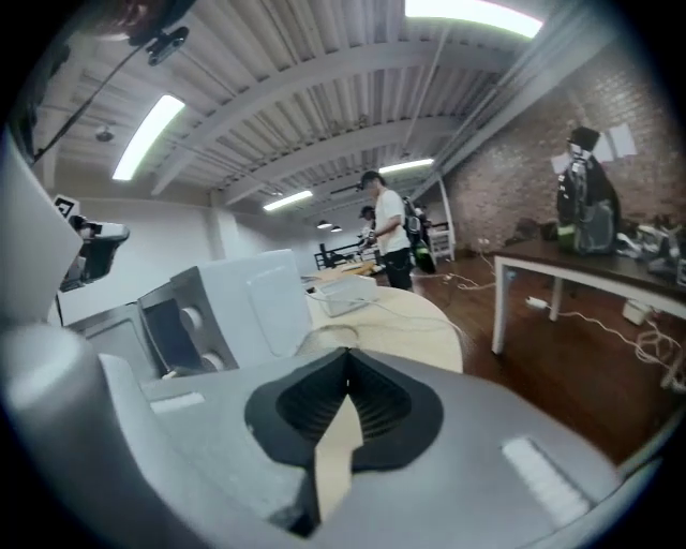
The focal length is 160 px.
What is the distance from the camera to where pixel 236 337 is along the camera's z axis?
0.626 ft

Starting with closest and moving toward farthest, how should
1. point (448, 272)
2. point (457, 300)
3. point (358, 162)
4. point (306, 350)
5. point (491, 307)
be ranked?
point (306, 350), point (491, 307), point (457, 300), point (448, 272), point (358, 162)

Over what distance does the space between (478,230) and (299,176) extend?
4.232 m

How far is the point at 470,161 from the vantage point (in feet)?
8.237

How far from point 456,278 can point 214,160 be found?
431.5 cm

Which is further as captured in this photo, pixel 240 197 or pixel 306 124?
pixel 240 197

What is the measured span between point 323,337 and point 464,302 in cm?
181.8

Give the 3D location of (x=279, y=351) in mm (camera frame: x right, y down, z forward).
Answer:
(-130, 155, 276)

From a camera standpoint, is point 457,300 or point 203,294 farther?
point 457,300

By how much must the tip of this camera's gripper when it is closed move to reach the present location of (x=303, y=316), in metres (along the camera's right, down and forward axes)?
(-0.110, 0.073, 0.311)

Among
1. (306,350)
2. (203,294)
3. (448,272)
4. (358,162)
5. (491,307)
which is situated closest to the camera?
(203,294)

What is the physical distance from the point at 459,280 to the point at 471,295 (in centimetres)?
62.3

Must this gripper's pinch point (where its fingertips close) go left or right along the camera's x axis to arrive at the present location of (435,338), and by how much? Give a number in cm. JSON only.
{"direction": "right", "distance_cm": 18.2}

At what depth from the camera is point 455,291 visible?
6.348 feet

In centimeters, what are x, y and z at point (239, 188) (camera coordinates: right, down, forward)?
(-217.3, -165.0, 270.8)

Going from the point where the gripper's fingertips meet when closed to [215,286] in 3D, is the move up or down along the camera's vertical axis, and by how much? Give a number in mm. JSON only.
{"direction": "up", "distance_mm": 31}

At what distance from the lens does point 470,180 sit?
2.733 meters

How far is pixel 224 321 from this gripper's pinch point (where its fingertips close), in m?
0.172

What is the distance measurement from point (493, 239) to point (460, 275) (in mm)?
1189

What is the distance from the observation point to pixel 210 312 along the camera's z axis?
0.546 feet

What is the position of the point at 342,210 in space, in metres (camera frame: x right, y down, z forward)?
(-0.149, -1.797, 4.732)

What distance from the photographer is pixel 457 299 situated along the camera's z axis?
169.6cm

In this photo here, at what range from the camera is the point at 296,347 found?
13.46 inches

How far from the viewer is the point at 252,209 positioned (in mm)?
3785

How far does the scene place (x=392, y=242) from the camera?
54.91 inches

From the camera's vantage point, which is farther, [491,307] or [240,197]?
[240,197]

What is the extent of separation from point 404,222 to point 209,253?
346.9cm
